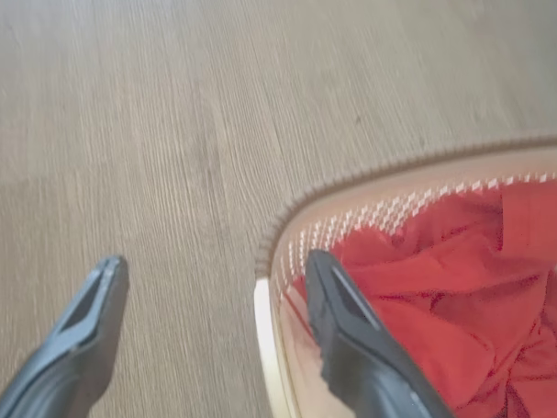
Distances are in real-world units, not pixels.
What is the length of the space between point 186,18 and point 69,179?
247mm

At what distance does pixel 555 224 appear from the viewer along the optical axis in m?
0.34

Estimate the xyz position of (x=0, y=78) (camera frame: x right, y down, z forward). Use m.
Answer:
(-0.346, -0.163, 0.523)

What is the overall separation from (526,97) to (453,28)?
0.12 meters

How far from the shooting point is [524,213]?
34.3 cm

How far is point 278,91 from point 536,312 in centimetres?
33.0

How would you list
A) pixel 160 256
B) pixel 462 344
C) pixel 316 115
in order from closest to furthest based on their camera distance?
pixel 462 344 < pixel 160 256 < pixel 316 115

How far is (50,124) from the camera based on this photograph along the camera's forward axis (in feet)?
1.65

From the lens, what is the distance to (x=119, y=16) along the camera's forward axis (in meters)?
0.55

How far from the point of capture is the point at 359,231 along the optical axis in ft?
1.22

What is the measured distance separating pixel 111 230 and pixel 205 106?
17.6 cm

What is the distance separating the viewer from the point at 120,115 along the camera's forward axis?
50.7cm

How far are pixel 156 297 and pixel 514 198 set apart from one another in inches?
12.67

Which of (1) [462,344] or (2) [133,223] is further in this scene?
(2) [133,223]

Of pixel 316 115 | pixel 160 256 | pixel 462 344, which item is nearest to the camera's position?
pixel 462 344

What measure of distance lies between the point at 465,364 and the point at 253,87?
1.153ft

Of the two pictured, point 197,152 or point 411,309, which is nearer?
point 411,309

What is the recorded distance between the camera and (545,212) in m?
0.34

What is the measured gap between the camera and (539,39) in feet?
1.78

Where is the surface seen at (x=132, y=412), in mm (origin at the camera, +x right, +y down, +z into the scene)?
(-135, 187, 402)

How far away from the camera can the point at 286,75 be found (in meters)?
0.53

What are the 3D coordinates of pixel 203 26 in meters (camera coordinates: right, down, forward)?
(-0.094, -0.227, 0.548)
